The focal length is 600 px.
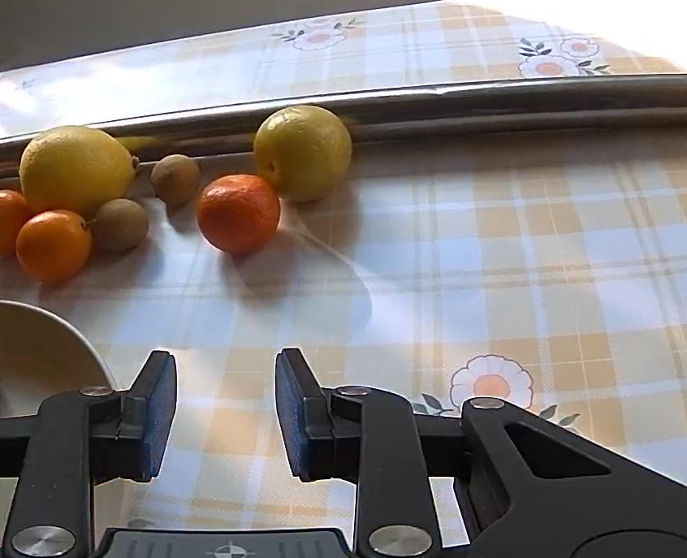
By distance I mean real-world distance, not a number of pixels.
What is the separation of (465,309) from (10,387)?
201mm

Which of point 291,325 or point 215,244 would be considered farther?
point 215,244

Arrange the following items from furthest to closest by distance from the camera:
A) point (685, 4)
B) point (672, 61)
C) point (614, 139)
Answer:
point (685, 4), point (672, 61), point (614, 139)

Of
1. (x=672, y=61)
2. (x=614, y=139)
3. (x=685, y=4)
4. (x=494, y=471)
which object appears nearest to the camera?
(x=494, y=471)

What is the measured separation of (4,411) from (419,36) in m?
0.36

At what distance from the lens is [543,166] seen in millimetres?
296

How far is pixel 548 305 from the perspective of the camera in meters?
0.24

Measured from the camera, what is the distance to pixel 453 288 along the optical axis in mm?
255

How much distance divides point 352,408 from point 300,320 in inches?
6.14

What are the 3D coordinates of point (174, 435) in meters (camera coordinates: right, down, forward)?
(-0.063, 0.062, 0.225)

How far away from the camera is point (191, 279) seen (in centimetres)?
28.0

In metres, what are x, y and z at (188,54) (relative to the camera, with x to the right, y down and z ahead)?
(-0.120, -0.178, 0.449)

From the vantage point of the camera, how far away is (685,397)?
0.665ft

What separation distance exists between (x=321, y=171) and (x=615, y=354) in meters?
0.15

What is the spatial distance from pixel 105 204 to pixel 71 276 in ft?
0.13

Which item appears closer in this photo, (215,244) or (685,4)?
(215,244)

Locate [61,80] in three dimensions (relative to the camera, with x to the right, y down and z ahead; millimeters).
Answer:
(-240, -171, 463)

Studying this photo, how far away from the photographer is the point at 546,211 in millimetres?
275

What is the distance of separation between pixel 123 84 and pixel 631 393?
40.6 cm

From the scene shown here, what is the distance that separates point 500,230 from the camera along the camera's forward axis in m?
0.27

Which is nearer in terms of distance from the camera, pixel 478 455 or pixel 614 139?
pixel 478 455

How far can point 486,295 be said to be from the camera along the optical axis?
9.85 inches

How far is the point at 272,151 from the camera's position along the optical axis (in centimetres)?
28.2
